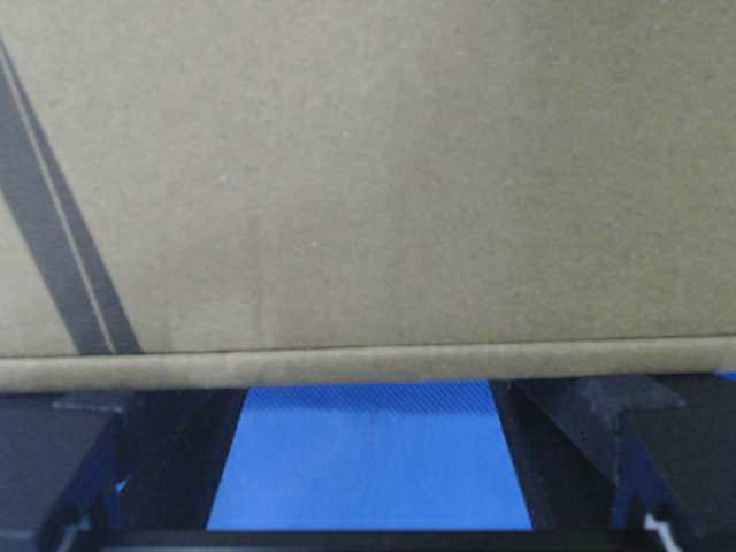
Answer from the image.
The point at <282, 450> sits 22.5 centimetres from the camera.
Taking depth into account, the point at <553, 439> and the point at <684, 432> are 4.2 centimetres apart.
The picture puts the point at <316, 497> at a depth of 22.3 centimetres.
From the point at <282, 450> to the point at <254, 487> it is 1.4 centimetres.
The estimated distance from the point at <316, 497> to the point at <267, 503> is 1.5 centimetres.
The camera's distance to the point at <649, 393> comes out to 8.8 centimetres.
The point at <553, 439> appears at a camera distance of 12.0 centimetres.
